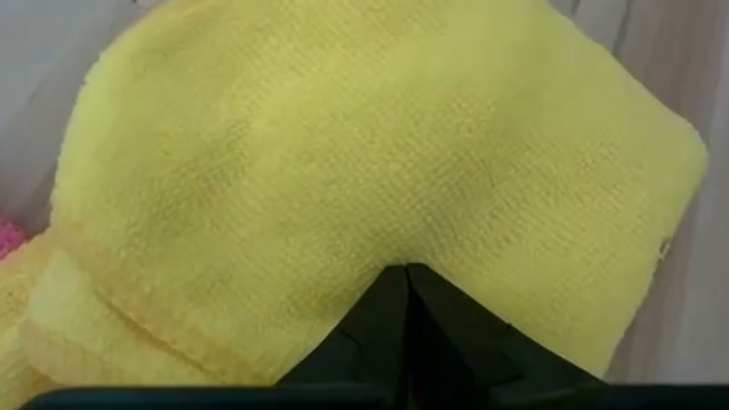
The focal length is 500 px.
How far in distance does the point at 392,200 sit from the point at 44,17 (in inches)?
4.57

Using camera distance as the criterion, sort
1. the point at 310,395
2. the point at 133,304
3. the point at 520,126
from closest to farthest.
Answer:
the point at 310,395, the point at 133,304, the point at 520,126

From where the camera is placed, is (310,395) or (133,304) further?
(133,304)

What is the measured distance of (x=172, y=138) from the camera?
0.101 m

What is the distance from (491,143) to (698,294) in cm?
7.3

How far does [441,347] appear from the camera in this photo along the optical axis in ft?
0.247

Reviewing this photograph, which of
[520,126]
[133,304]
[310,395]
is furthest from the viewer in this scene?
[520,126]

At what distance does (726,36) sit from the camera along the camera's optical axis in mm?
169

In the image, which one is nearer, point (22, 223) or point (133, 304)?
point (133, 304)

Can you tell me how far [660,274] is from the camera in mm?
133

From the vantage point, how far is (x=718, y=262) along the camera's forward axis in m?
0.136

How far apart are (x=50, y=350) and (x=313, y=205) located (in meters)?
0.056

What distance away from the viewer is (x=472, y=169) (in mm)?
109

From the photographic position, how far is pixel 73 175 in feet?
0.319

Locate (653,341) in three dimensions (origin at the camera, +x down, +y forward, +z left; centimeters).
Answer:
(3.4, 12.5, -7.2)

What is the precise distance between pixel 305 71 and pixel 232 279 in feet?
0.155

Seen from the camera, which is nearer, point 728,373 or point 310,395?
point 310,395

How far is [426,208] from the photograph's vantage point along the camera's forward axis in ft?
0.345

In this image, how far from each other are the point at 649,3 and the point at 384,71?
0.117 meters

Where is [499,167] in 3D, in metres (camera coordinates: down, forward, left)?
(-0.008, 0.111, -0.030)

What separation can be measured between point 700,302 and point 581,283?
0.045 meters

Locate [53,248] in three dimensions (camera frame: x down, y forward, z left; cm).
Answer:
(0.9, 10.0, 6.3)

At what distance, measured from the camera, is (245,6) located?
0.365 ft
